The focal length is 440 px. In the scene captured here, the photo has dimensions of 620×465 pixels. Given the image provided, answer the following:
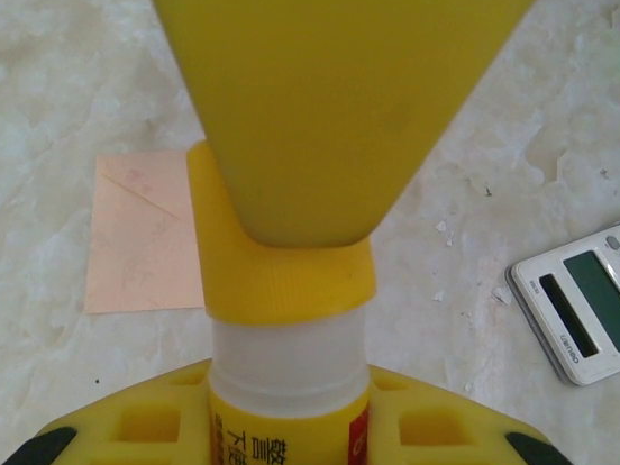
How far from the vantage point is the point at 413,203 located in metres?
0.305

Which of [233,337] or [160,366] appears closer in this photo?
[233,337]

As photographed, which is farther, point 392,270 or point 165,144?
point 165,144

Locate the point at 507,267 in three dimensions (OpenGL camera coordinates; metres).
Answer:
(0.128, -0.023, -0.293)

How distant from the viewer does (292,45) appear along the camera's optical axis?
0.036 m

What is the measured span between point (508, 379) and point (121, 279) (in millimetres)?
245

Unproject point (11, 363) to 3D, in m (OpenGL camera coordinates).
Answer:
(-0.180, -0.079, -0.256)

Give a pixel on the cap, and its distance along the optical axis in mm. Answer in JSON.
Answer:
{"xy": [283, 282], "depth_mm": 57}

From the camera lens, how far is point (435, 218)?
0.302 metres

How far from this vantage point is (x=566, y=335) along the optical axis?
0.265 m

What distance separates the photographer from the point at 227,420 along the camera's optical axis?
6.4 cm

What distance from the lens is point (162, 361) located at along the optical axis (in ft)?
0.860

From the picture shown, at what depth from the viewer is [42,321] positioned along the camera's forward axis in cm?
26.5

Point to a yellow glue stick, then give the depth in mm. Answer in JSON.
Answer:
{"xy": [289, 428], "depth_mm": 60}

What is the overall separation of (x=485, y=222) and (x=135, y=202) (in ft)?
0.777

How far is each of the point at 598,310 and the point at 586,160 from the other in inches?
4.51

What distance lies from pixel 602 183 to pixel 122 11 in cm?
38.7

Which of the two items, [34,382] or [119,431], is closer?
[119,431]

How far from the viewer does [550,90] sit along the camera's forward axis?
0.342m
